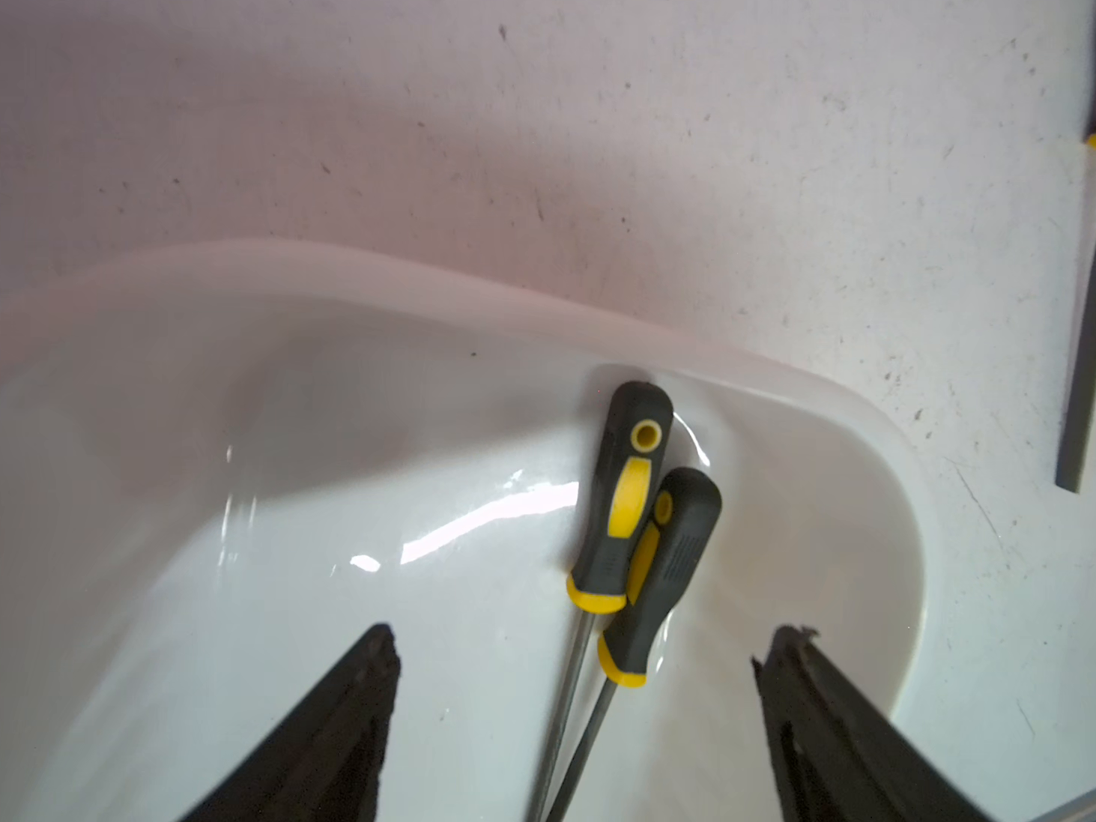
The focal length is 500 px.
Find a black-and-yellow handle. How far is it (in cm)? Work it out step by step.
Position in the image: (688, 498)
Endpoints: (616, 684), (701, 472)
Span in pixels = sqrt((701 - 616)^2 + (684 - 472)^2) = 228 px
Physical span: about 6.3 cm
Distance = focal length * physical span / span in pixels = 500 * 6.3 / 228 = 13.8 cm
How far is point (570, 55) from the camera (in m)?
0.121
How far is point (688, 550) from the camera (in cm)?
13.5
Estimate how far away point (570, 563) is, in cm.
14.9
